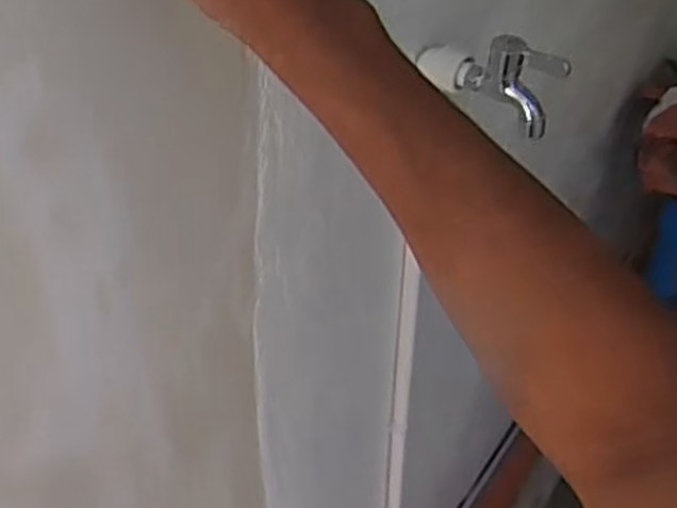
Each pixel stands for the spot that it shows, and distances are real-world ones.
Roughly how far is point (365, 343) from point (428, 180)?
50.9 centimetres

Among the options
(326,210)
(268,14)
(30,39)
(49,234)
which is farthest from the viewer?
(326,210)

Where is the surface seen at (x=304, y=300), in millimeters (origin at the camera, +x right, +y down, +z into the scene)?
(-30, 42, 720)

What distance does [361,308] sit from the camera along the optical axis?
808 mm

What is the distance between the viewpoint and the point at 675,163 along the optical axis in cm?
138.8

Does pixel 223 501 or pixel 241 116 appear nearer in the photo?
pixel 241 116

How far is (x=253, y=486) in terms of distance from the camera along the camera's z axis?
80.2 cm

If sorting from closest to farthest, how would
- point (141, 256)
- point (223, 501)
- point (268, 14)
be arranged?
point (268, 14), point (141, 256), point (223, 501)

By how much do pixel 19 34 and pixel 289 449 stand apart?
54.6 centimetres

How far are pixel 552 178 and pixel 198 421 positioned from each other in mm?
1053

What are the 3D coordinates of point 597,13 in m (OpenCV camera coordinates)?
(0.364, -0.338, 1.112)

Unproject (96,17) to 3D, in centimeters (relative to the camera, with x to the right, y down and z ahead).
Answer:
(-12.4, -12.1, 41.3)

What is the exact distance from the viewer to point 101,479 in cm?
58.6

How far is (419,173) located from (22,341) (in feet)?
0.870

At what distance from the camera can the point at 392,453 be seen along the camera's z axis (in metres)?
1.108

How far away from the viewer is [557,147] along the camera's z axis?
148.9 cm

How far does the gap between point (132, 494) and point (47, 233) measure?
0.267m

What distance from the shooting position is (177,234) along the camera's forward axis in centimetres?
54.0

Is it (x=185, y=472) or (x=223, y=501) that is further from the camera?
(x=223, y=501)

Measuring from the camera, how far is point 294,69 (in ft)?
1.189

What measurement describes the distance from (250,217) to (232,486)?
30.0 cm

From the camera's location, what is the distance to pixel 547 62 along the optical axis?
0.642m
